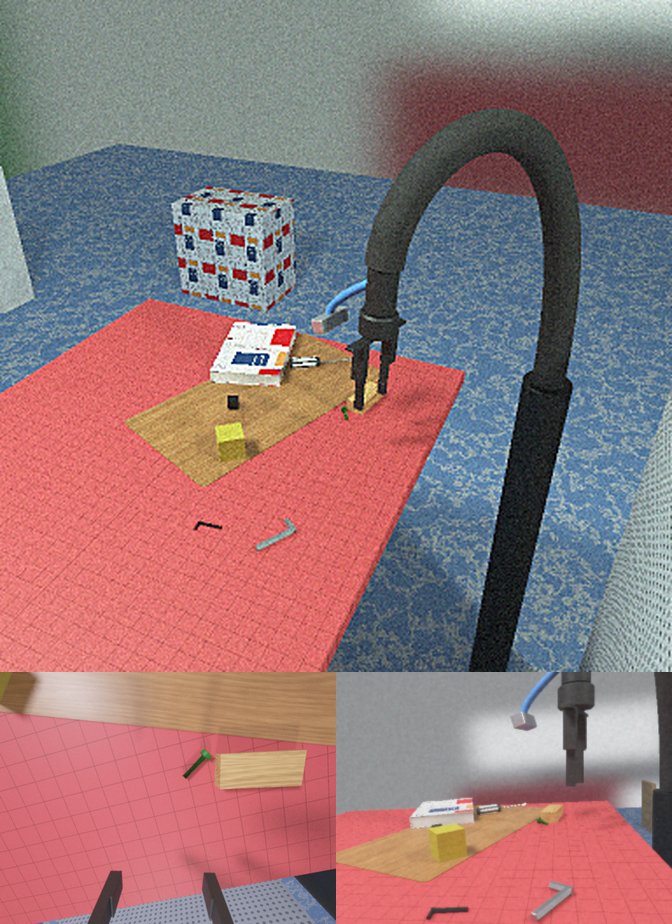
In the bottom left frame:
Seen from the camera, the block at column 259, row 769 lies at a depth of 6.2 in.
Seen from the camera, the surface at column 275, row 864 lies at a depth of 8.1 in.
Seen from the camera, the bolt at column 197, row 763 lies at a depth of 6.7 in.
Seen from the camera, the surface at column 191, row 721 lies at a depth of 6.6 in.
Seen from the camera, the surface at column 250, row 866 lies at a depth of 8.1 in.
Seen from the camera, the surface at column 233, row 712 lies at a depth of 6.4 in.
